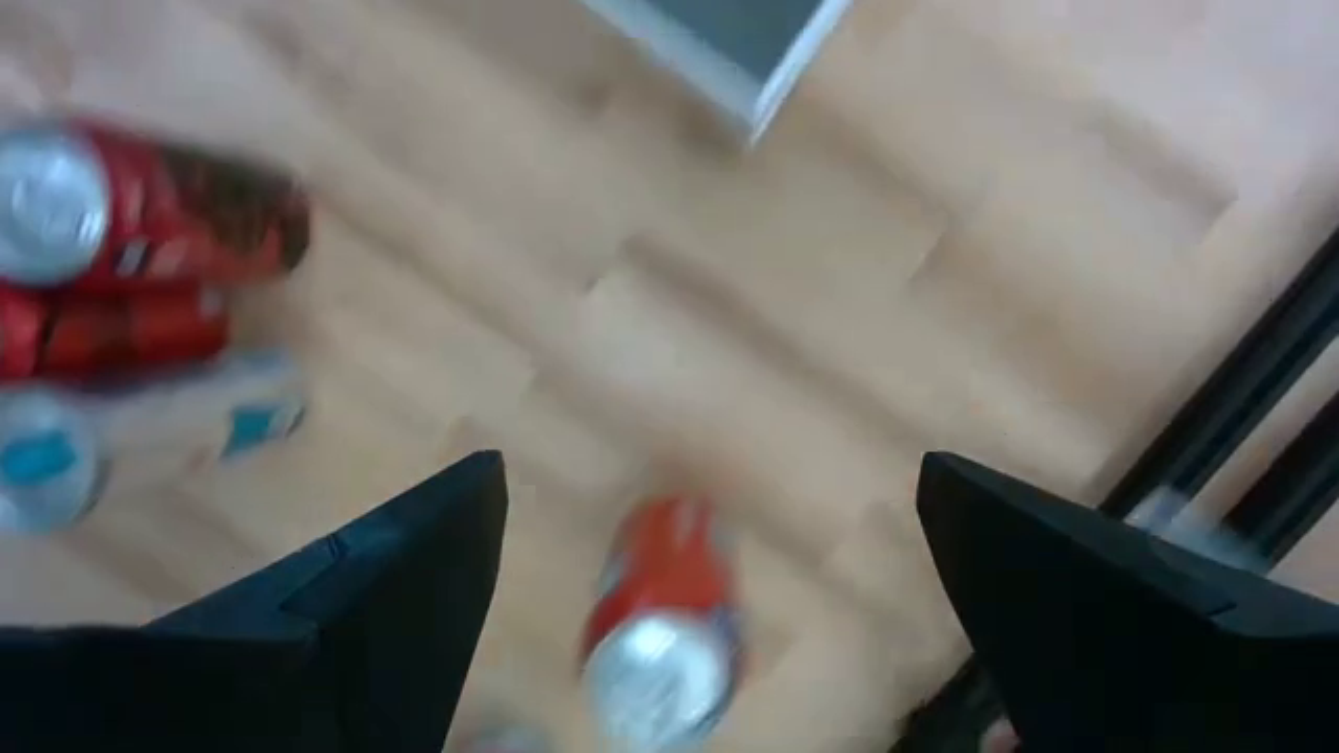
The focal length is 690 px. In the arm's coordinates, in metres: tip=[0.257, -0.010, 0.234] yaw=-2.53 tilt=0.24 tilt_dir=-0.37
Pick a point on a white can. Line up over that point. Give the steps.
White can: pixel (118, 438)
Spot straight below the gripper: (753, 335)
Gap right in the image ≈ -0.228 m
Gap up in the image ≈ -0.029 m
Image right, in the arm's axes = (cos(yaw), sin(yaw)) = (cos(-2.53), sin(-2.53)) = (-0.819, -0.574)
Image up, in the arm's axes = (-sin(yaw), cos(yaw)) = (0.574, -0.819)
Move = gap right × image right + gap up × image up = -0.228 × (-0.819, -0.574) + (-0.029) × (0.574, -0.819) = (0.170, 0.155) m
New position = tip + move = (0.257, -0.010) + (0.170, 0.155) = (0.427, 0.145) m
Distance to move = √(0.170² + 0.155²) = 0.230 m
Already lined up (within 0.02 m)? 0.230 ≥ 0.02, so no
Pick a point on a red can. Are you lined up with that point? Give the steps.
Red can: pixel (137, 212)
Spot straight below the gripper: (753, 335)
Gap right in the image ≈ -0.220 m
Gap up in the image ≈ 0.053 m
Image right, in the arm's axes = (cos(yaw), sin(yaw)) = (cos(-2.53), sin(-2.53)) = (-0.819, -0.574)
Image up, in the arm's axes = (-sin(yaw), cos(yaw)) = (0.574, -0.819)
Move = gap right × image right + gap up × image up = -0.220 × (-0.819, -0.574) + 0.053 × (0.574, -0.819) = (0.211, 0.083) m
New position = tip + move = (0.257, -0.010) + (0.211, 0.083) = (0.468, 0.073) m
Distance to move = √(0.211² + 0.083²) = 0.227 m
Lined up (within 0.02 m)? 0.227 ≥ 0.02, so no
